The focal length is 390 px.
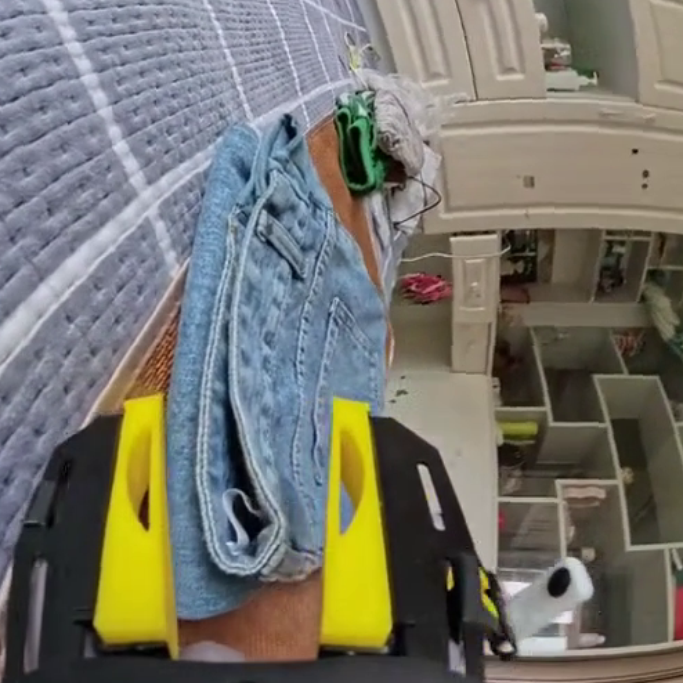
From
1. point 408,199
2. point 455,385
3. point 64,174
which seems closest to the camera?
point 64,174

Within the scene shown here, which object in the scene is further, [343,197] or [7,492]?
[343,197]

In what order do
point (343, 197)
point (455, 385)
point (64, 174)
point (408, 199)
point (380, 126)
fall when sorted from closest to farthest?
point (64, 174)
point (343, 197)
point (380, 126)
point (408, 199)
point (455, 385)

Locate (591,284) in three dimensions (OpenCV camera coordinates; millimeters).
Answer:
(2594, -655, 3697)

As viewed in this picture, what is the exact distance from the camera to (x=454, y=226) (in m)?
2.806

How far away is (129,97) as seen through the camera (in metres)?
0.291

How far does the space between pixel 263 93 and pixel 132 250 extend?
0.536 m

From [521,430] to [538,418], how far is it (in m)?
0.196

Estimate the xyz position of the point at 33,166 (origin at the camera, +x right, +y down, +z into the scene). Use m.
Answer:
(-0.193, -0.127, 0.193)

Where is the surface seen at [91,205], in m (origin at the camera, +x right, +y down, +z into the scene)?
(-0.181, -0.111, 0.248)

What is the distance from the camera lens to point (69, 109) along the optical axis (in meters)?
0.221

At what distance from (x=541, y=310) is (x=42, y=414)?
4.199 m

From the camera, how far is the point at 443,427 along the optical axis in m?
3.229

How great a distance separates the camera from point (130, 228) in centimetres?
29.0

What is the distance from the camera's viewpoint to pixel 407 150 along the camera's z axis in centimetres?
177.1

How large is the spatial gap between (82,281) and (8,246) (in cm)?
6.3

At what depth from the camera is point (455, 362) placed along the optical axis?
11.750ft

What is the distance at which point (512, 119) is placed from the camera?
7.445ft

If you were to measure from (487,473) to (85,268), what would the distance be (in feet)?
10.032

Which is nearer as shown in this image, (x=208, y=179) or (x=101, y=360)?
(x=101, y=360)

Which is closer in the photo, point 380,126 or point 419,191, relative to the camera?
point 380,126

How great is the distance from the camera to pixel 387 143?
1.636 m

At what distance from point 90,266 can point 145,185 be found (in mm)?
111
